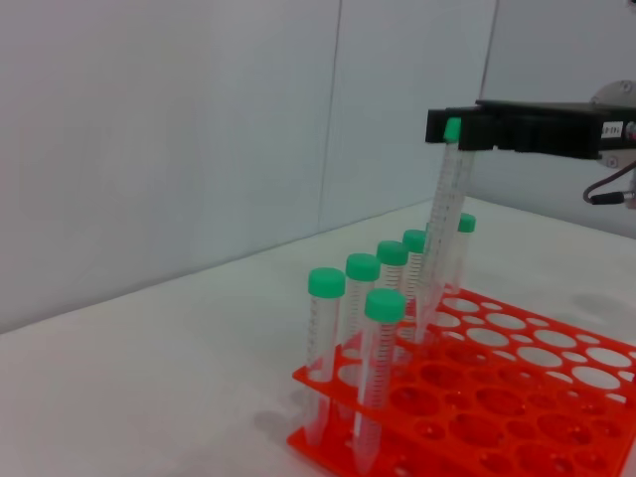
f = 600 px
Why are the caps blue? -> The caps aren't blue, they're green.
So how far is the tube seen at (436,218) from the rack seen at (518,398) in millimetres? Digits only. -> 123
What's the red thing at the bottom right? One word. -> Rack
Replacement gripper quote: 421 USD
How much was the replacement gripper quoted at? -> 421 USD
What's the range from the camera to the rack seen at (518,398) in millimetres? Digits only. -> 364
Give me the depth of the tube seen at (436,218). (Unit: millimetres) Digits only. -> 404
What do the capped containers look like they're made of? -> They look like translucent plastic.
